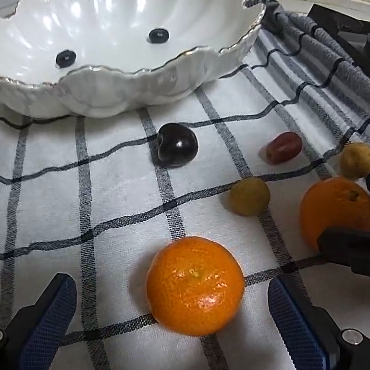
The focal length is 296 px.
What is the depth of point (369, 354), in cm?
6.1
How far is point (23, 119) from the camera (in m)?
0.231
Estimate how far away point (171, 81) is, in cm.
17.3
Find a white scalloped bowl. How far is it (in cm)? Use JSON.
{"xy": [41, 22], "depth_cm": 28.0}
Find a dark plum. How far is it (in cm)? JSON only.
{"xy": [174, 151], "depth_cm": 18.3}
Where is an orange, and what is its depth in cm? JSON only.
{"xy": [195, 291], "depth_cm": 11.4}
